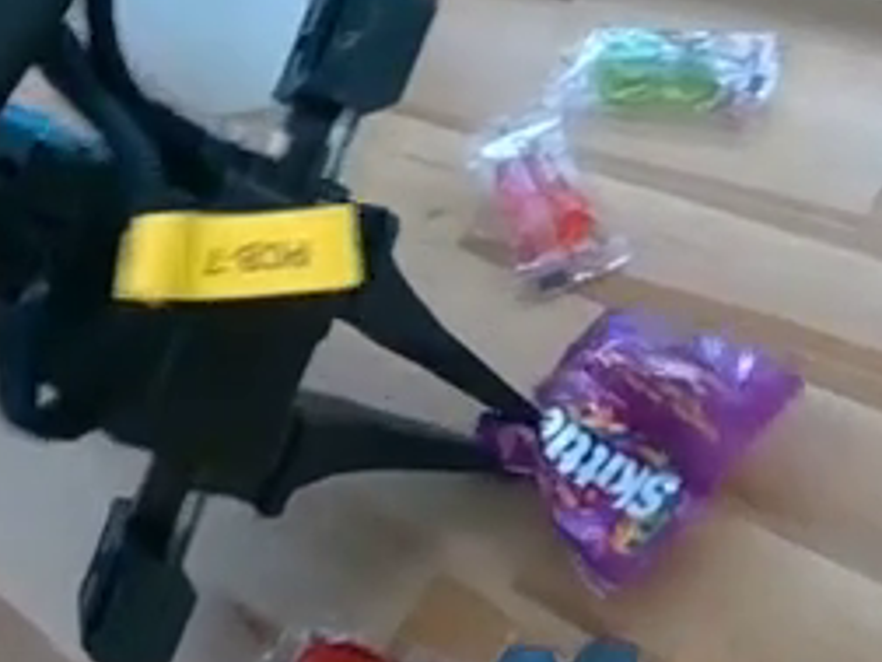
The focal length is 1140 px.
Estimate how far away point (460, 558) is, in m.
0.321
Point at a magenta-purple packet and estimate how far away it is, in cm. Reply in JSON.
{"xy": [663, 397], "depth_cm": 30.1}
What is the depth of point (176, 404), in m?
0.244
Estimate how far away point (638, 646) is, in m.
0.290
